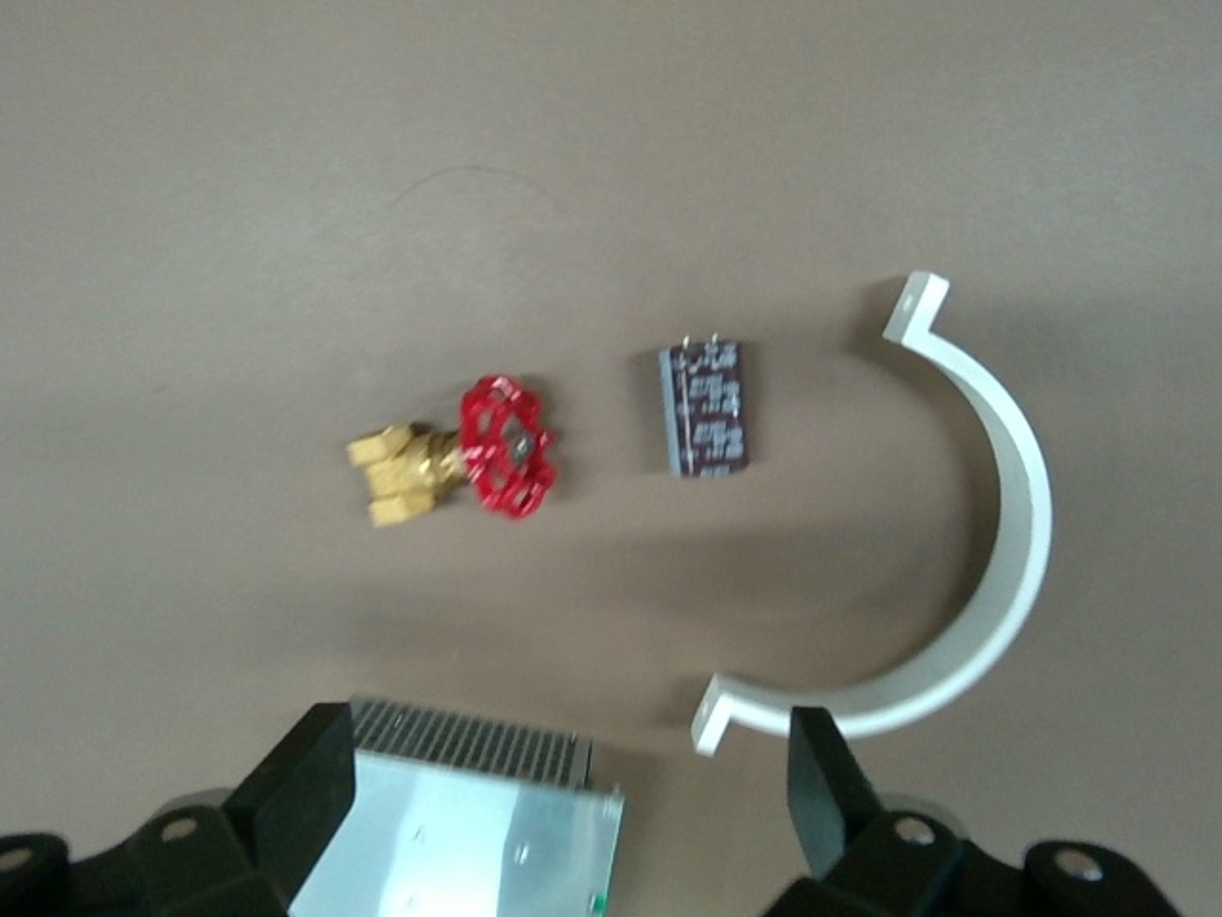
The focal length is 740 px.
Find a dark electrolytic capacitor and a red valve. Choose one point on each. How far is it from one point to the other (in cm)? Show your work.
Dark electrolytic capacitor: at (701, 373), depth ≈ 25.7 cm
Red valve: at (503, 440), depth ≈ 25.2 cm
Difference in the image plane ≈ 7.2 cm
Depth difference = 25.7 - 25.2 = 0.5 cm
Straight-line distance = √(difference in the image plane² + depth difference²) = √(7.2² + 0.5²) = 7.2 cm
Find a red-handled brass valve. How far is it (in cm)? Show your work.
Position in the image: (413, 463)
Opposite edges: (371, 494), (547, 432)
Apparent span = √((547 - 371)² + (494 - 432)²) = 187 px
Physical span ≈ 7.1 cm
Distance = focal length · physical span / apparent span = 740 · 7.1 / 187 = 28.1 cm
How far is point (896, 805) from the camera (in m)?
0.321
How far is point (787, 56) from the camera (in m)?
0.258
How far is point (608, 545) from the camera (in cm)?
30.2
